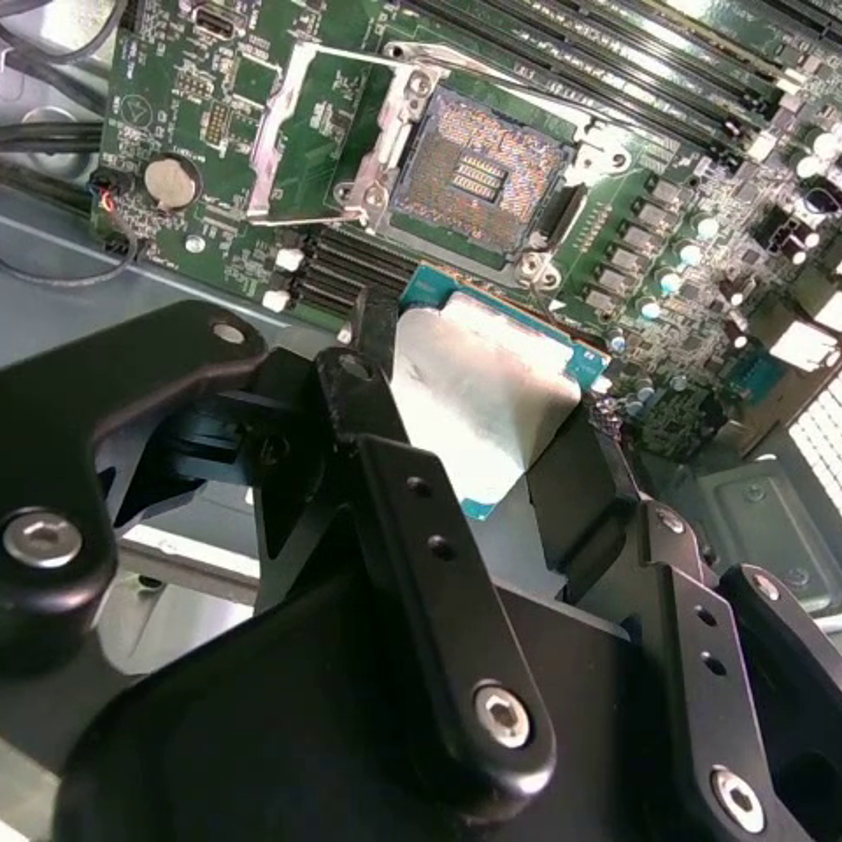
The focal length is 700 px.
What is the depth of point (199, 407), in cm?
9.8
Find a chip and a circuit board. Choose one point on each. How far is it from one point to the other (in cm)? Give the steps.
Chip: at (479, 176), depth ~ 27.5 cm
Circuit board: at (628, 167), depth ~ 27.2 cm
Gap across the image ~ 5.9 cm
Depth gap = 27.5 - 27.2 = 0.3 cm
Straight-line distance = sqrt(gap across the image**2 + depth gap**2) = sqrt(5.9**2 + 0.3**2) = 5.9 cm
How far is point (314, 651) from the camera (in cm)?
6.9
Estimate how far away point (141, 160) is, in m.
0.277
